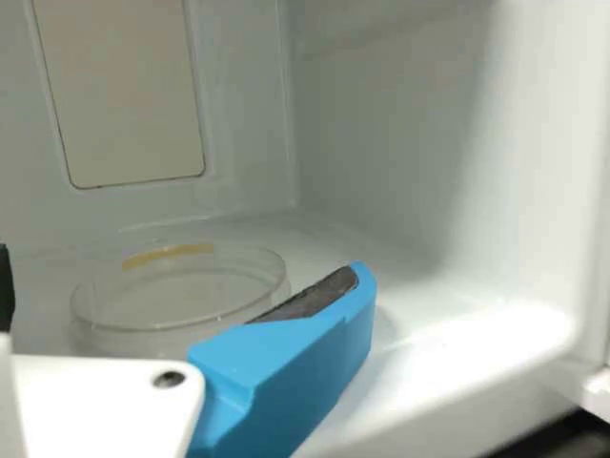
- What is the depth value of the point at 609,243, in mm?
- 118 millimetres.
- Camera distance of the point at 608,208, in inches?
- 4.5 inches.
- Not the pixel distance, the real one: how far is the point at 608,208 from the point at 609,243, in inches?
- 0.4 inches.
